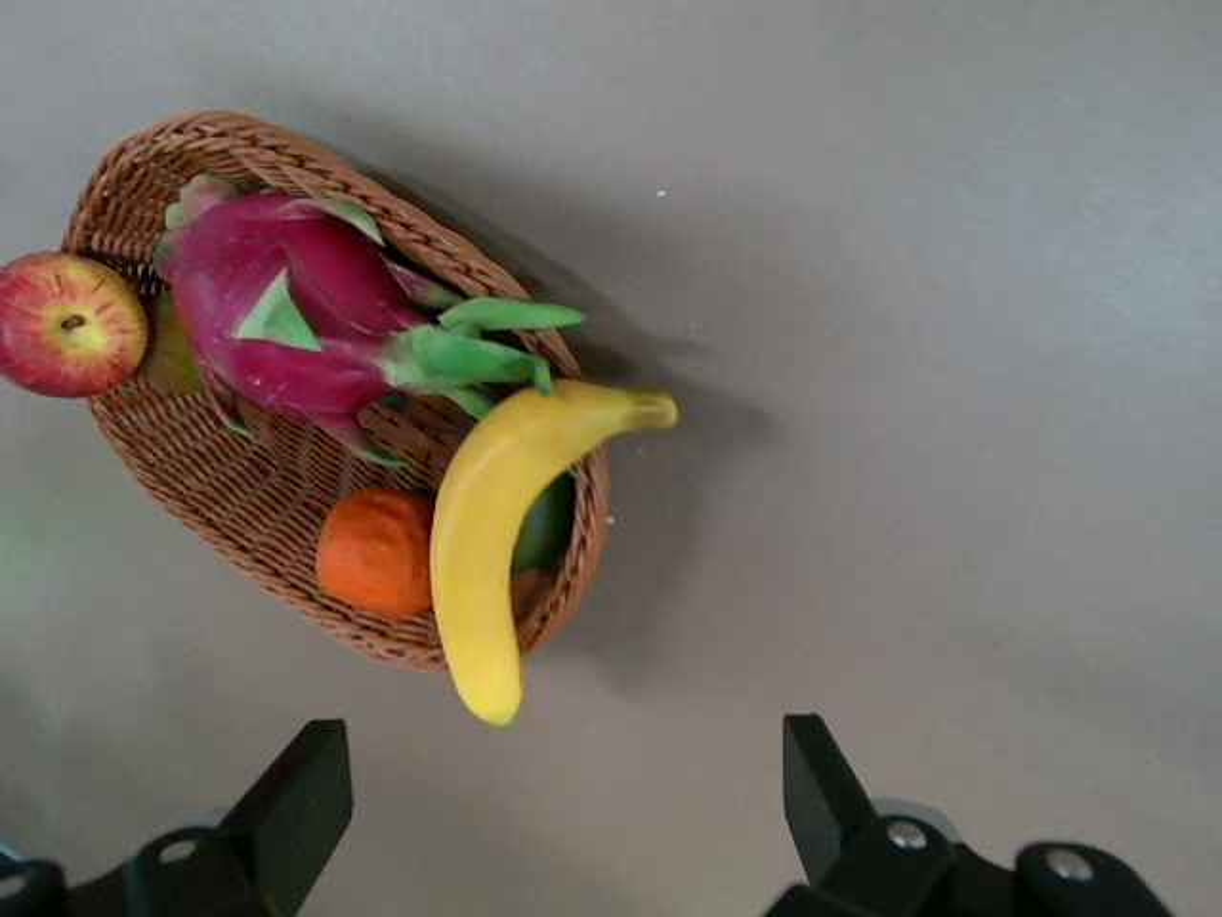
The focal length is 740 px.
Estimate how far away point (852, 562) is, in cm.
39.2
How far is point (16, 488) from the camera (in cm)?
58.2
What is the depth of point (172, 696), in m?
0.60
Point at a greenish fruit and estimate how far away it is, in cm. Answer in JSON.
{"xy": [545, 533], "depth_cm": 37.0}
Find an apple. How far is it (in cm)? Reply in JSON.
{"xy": [73, 325], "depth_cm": 38.8}
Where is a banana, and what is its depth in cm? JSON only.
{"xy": [531, 434], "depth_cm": 31.1}
